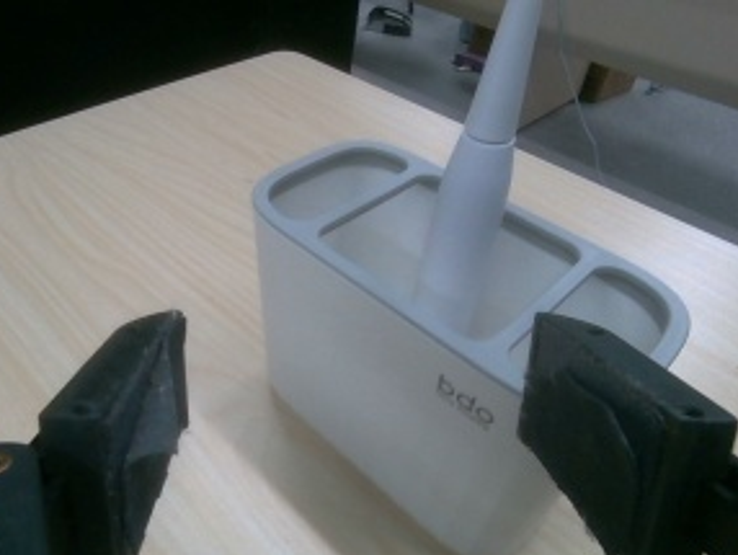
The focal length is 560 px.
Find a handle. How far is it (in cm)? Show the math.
Pixel: (473, 194)
Edges: (452, 154), (512, 169)
Size in pixels = √((512 − 452)² + (169 − 154)²) = 62 px
Real size ≈ 1.9 cm
Depth = focal length × real size ÷ size in pixels = 560 × 1.9 ÷ 62 = 17.2 cm
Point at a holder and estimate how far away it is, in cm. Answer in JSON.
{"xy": [378, 375], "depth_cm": 20.0}
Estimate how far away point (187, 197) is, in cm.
40.9
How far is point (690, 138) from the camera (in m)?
2.03
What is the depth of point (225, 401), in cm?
28.4
